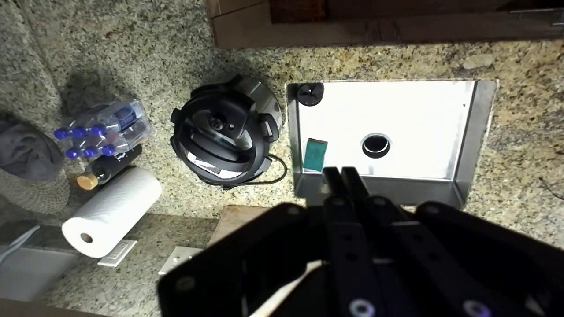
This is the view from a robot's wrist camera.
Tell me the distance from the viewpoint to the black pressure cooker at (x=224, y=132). Its depth is about 72.2 centimetres.
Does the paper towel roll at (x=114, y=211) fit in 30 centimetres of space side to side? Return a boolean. true
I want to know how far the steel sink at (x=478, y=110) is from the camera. Roughly 88.2 centimetres.
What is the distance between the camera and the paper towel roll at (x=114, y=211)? Somewhere near 96.4 centimetres.
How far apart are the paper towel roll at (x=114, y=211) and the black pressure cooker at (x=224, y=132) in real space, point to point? Looks like 49.3 centimetres.
